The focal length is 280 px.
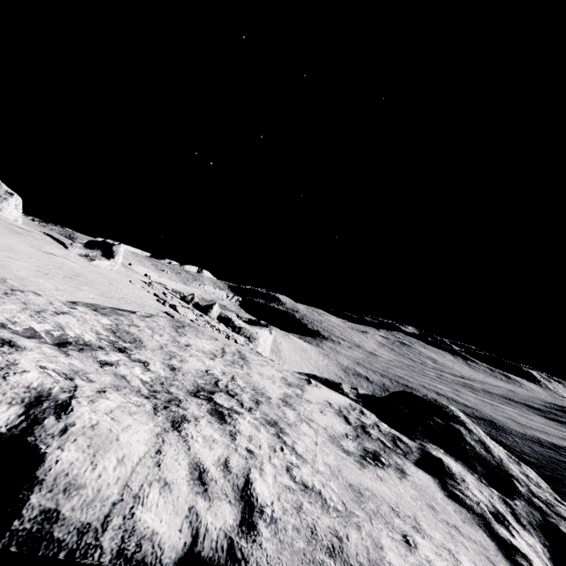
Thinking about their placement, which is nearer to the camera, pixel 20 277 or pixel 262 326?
pixel 20 277

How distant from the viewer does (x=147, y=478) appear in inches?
132

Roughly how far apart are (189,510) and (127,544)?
691mm

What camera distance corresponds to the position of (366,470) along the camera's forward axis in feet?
23.5

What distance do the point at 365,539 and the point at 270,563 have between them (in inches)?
79.5

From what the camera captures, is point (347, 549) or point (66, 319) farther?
point (66, 319)

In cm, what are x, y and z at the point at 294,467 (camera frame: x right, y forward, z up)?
(23, 550, -358)

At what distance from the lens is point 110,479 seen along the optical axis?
10.1ft

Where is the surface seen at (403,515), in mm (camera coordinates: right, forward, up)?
(2568, 6020, -4938)

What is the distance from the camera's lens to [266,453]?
5414 mm

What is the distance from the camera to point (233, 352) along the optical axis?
11.6 meters

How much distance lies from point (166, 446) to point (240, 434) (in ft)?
6.32

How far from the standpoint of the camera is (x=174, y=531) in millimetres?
3211

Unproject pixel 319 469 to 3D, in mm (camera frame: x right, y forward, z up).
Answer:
(784, 6043, -3975)

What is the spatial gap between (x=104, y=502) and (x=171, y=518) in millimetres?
772

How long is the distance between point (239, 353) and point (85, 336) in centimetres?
627

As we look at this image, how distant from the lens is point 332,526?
179 inches

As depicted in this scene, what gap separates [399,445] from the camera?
373 inches

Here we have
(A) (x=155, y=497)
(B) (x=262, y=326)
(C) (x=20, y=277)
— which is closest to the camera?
(A) (x=155, y=497)

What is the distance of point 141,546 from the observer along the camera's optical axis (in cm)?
301

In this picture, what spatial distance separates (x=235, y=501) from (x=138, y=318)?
8.02 meters

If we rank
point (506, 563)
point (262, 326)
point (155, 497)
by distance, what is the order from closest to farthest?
1. point (155, 497)
2. point (506, 563)
3. point (262, 326)

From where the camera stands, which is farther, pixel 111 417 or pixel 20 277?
pixel 20 277
